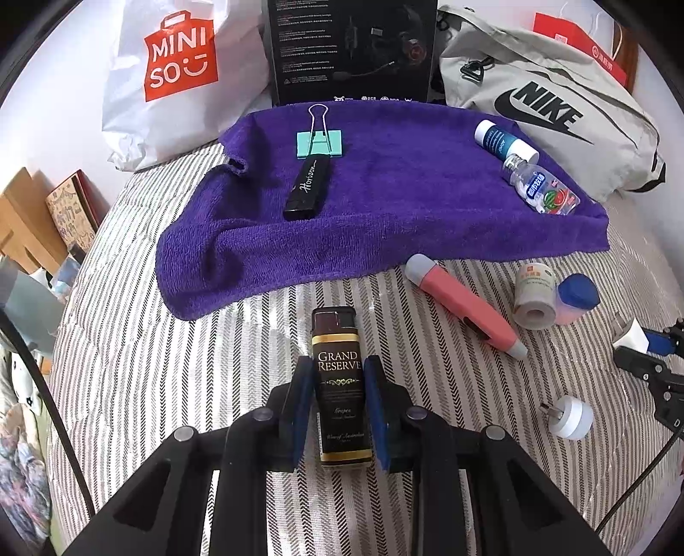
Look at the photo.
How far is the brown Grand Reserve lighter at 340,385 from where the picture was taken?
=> 11 cm
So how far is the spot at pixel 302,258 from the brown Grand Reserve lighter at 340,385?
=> 7 cm
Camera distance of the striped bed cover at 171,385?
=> 12 cm
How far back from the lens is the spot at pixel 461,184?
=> 20 cm
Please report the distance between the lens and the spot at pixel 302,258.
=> 14 cm
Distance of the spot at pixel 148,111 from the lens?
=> 18 cm
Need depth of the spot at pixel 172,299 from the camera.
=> 13 cm
